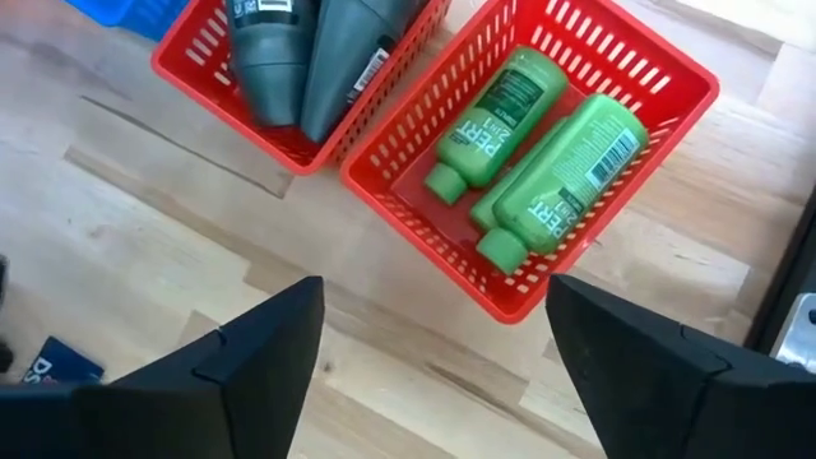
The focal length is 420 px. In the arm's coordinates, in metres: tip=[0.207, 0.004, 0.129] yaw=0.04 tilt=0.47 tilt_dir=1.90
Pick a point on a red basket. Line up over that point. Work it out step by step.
Red basket: pixel (619, 61)
Where the gripper would land: (454, 282)
Error right in the image ≈ 0.089 m
Error up in the image ≈ 0.118 m
Image right, in the arm's axes = (cos(yaw), sin(yaw)) = (cos(0.04), sin(0.04)) = (0.999, 0.040)
Image up, in the arm's axes = (-sin(yaw), cos(yaw)) = (-0.040, 0.999)
Move = error right · image right + error up · image up = 0.089 · (0.999, 0.040) + 0.118 · (-0.040, 0.999) = (0.084, 0.121) m
Target = tip + move = (0.207, 0.004) + (0.084, 0.121) = (0.291, 0.125) m
Distance to move = √(0.084² + 0.121²) = 0.147 m
Lined up to begin with (within 0.02 m)? 0.147 ≥ 0.02, so no
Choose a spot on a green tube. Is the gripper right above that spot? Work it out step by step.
Green tube: pixel (488, 131)
Where the gripper would land: (454, 282)
Error right in the image ≈ 0.018 m
Error up in the image ≈ 0.082 m
Image right, in the arm's axes = (cos(yaw), sin(yaw)) = (cos(0.04), sin(0.04)) = (0.999, 0.040)
Image up, in the arm's axes = (-sin(yaw), cos(yaw)) = (-0.040, 0.999)
Move = error right · image right + error up · image up = 0.018 · (0.999, 0.040) + 0.082 · (-0.040, 0.999) = (0.015, 0.083) m
Target = tip + move = (0.207, 0.004) + (0.015, 0.083) = (0.222, 0.087) m
Distance to move = √(0.015² + 0.083²) = 0.084 m
Lined up (within 0.02 m)? 0.084 ≥ 0.02, so no
